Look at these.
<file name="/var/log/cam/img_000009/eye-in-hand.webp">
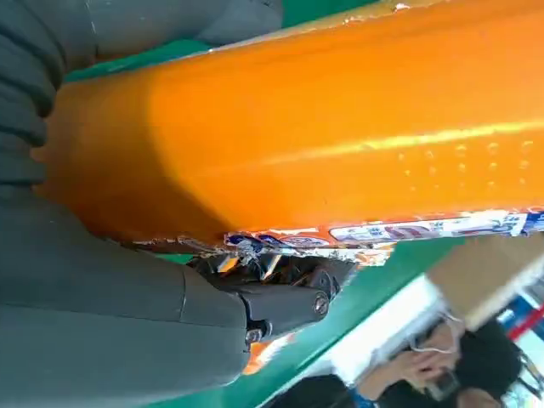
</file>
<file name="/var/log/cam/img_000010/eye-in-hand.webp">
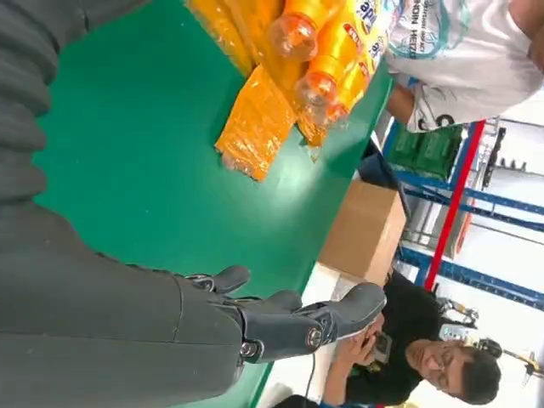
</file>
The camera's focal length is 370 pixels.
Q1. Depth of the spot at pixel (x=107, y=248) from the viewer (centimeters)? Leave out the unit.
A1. 36.8

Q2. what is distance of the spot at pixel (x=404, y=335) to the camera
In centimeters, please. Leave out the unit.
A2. 142.4

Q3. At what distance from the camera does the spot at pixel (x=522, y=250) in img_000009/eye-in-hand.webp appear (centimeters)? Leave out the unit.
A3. 69.0

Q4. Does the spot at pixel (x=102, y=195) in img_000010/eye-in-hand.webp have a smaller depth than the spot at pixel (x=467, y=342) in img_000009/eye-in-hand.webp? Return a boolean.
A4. true

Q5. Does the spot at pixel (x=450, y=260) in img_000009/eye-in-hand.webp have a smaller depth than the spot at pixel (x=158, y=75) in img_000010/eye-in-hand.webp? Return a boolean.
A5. false

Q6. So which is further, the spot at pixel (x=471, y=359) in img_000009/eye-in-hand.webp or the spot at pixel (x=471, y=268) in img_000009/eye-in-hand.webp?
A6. spot at pixel (x=471, y=359) in img_000009/eye-in-hand.webp

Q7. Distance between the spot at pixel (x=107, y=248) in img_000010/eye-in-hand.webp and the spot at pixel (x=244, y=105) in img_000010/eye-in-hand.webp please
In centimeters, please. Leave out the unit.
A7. 23.7

